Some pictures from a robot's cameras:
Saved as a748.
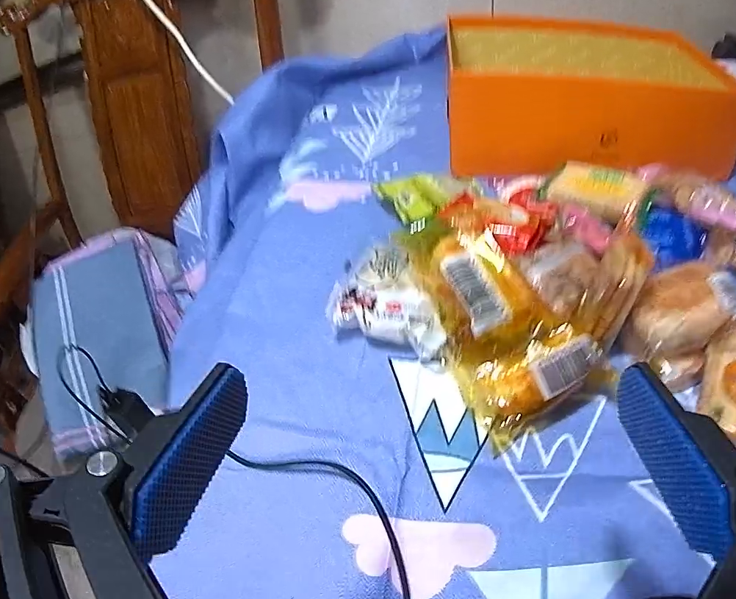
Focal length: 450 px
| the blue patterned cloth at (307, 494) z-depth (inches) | 10.2 |
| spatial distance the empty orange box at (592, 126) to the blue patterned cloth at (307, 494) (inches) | 15.4 |
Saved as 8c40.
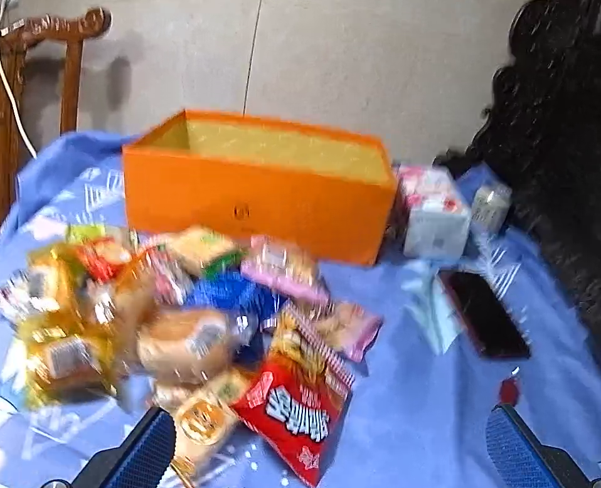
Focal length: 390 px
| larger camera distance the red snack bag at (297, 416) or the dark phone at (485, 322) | dark phone |
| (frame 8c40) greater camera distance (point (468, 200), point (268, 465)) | point (468, 200) |
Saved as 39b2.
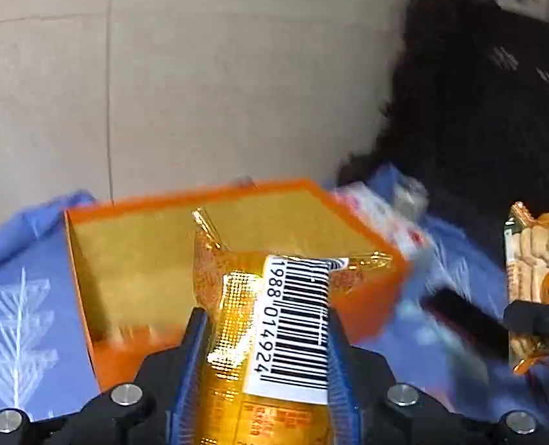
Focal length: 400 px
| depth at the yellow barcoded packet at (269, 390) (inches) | 3.8 |
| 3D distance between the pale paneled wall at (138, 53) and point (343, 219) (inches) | 14.0 |
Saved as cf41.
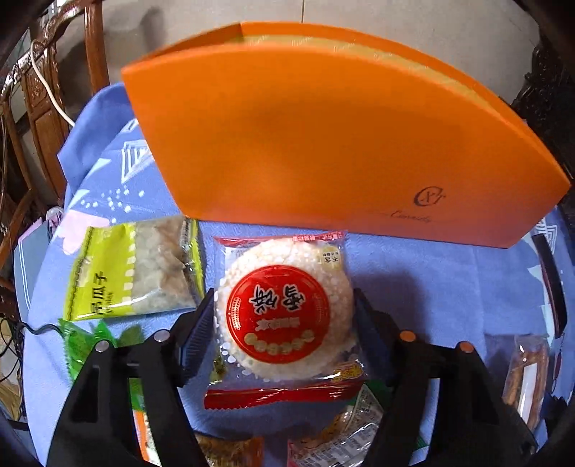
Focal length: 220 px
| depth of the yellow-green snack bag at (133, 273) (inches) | 4.2 |
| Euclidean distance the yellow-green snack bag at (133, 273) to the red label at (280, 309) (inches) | 3.5 |
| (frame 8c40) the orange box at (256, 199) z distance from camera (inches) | 17.7 |
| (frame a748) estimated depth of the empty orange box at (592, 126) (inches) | 14.5 |
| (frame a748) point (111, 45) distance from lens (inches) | 22.5 |
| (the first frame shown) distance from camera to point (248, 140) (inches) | 22.0 |
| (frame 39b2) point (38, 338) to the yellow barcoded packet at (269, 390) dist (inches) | 16.0 |
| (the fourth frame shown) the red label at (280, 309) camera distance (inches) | 4.0 |
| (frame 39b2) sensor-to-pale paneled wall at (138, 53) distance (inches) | 19.2 |
